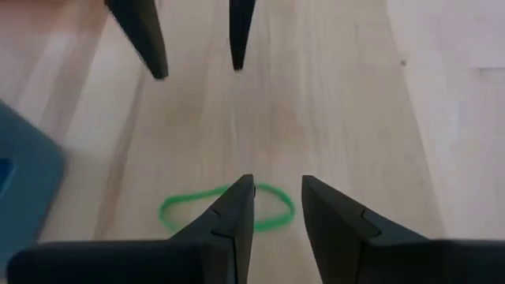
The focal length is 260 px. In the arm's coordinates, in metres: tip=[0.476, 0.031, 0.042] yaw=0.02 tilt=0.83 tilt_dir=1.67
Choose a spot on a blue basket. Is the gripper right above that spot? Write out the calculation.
Blue basket: at (22, 185)
Spot straight below the gripper: (277, 209)
Error right in the image ≈ -0.132 m
Error up in the image ≈ 0.007 m
Image right, in the arm's axes = (cos(yaw), sin(yaw)) = (cos(0.02), sin(0.02)) = (1.000, 0.020)
Image up, in the arm's axes = (-sin(yaw), cos(yaw)) = (-0.020, 1.000)
Move = error right * image right + error up * image up = -0.132 * (1.000, 0.020) + 0.007 * (-0.020, 1.000) = (-0.132, 0.004) m
Target = tip + move = (0.476, 0.031) + (-0.132, 0.004) = (0.344, 0.035) m
Length of the move = sqrt((-0.132)^2 + 0.004^2) = 0.132 m
Lined up (within 0.02 m)? 0.132 >= 0.02, so no
